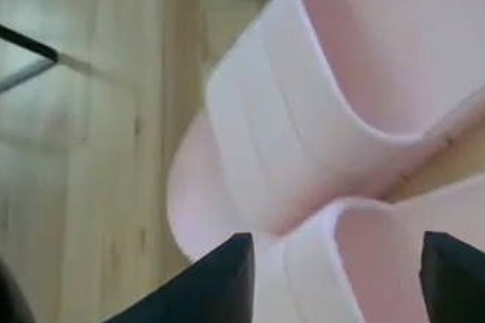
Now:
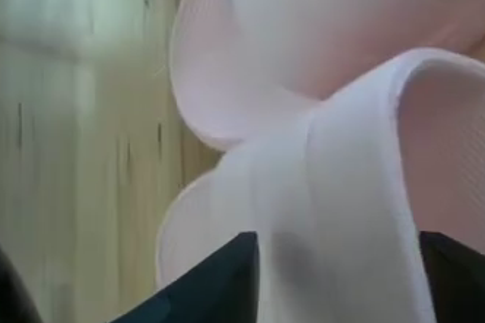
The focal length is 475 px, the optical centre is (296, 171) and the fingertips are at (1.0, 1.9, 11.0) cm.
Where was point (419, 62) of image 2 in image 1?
[344, 205]
